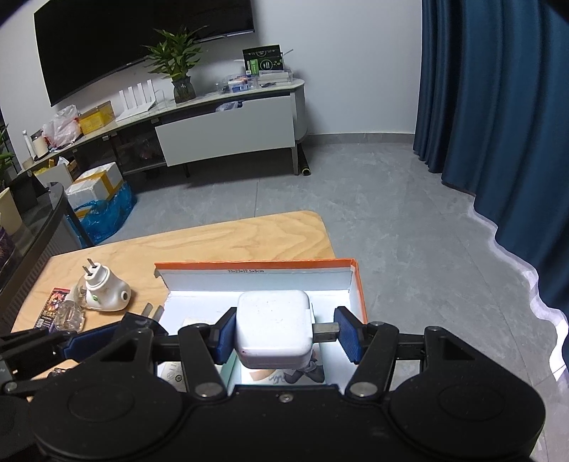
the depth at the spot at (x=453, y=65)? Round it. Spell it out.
eighty-three centimetres

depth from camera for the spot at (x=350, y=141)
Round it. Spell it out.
one hundred fifty-three centimetres

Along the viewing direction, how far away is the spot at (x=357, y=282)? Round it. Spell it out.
twenty-five centimetres

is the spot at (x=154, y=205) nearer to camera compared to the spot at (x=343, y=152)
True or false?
true

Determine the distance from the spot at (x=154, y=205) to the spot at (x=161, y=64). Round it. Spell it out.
seventy-five centimetres

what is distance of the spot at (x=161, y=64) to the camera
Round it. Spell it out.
ninety-eight centimetres

